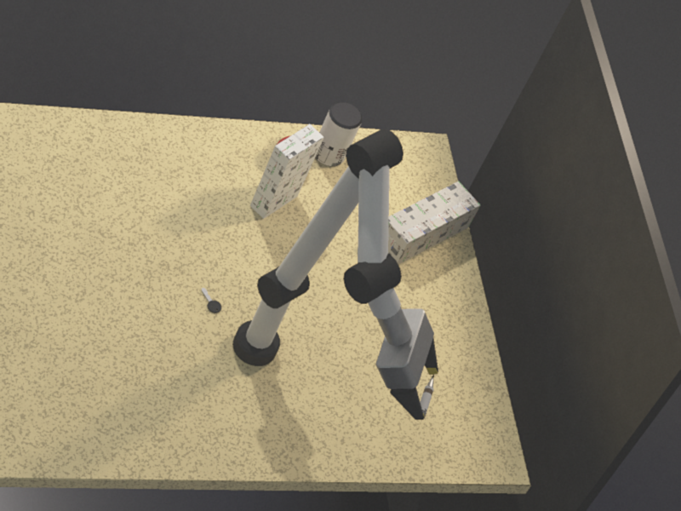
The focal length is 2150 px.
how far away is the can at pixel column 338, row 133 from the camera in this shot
4.08m or so.
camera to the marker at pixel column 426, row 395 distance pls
Estimated at 3.52m.
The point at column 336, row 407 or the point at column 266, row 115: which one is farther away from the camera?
The point at column 266, row 115 sits farther back.
